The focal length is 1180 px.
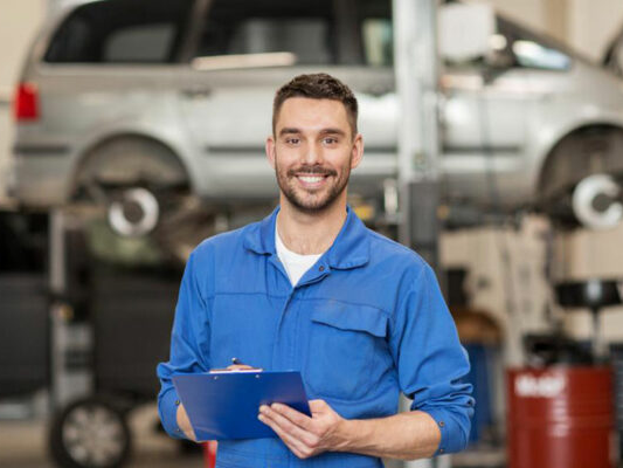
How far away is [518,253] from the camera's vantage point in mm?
10812

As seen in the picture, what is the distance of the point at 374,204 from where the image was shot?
17.2 ft

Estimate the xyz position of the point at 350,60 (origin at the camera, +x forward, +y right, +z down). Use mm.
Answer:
(6560, 214, -962)

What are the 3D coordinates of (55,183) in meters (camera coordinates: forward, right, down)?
(6.58, -1.43, -0.28)

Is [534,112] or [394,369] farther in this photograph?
[534,112]

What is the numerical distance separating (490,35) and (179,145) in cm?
217

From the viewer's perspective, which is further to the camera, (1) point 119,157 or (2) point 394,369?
(1) point 119,157

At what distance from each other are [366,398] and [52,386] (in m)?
7.44

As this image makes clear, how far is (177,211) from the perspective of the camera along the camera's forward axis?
6.74 m

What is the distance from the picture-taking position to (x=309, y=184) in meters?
1.93

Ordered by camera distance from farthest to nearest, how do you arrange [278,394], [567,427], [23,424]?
[23,424]
[567,427]
[278,394]

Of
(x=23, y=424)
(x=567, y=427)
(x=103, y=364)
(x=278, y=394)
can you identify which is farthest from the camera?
(x=23, y=424)

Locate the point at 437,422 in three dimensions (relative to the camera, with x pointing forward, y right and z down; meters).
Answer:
(1.91, 0.20, 0.30)

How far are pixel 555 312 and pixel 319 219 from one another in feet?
27.9

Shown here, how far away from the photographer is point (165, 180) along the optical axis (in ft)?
21.7

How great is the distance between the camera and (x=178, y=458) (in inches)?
315

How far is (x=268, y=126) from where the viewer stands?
6.48m

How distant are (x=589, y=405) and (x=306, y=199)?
4.38 metres

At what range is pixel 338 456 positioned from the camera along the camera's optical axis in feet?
6.37

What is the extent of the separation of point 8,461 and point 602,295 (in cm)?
420

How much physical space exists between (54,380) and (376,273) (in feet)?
20.8

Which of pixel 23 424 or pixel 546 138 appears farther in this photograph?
pixel 23 424

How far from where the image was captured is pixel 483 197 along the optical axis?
676cm
